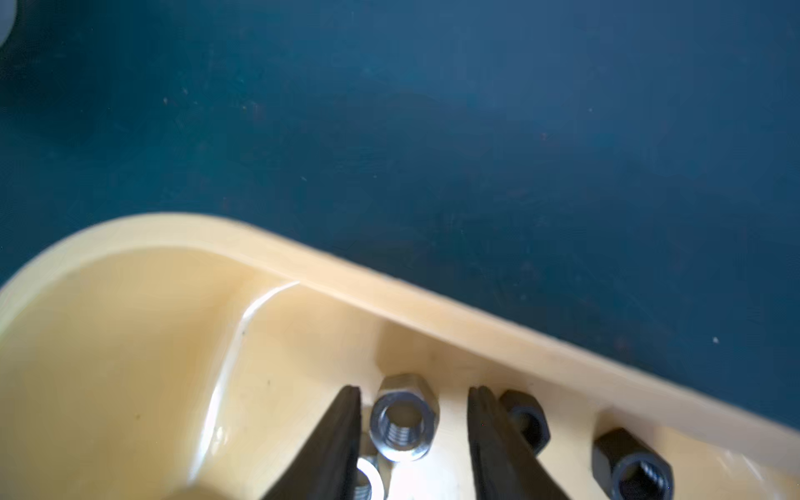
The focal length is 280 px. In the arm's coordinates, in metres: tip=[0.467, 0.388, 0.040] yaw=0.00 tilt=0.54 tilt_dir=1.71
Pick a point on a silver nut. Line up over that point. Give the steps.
Silver nut: pixel (404, 417)
Where the gripper would land: (406, 400)
Offset right in the picture ~ -0.002 m
Offset up in the picture ~ -0.009 m
Picture right, in the arm's axes = (cos(yaw), sin(yaw)) = (cos(0.00), sin(0.00)) = (1.000, 0.000)
Picture up, in the arm's axes = (-sin(yaw), cos(yaw)) = (0.000, 1.000)
Move = offset right * picture right + offset up * picture up = -0.002 * (1.000, 0.000) + (-0.009) * (0.000, 1.000) = (-0.002, -0.009) m
New position = tip + move = (0.467, 0.388) + (-0.002, -0.009) = (0.465, 0.379) m
Length of the move = sqrt((-0.002)**2 + (-0.009)**2) = 0.009 m
Already lined up (within 0.02 m)? 0.009 < 0.02, so yes
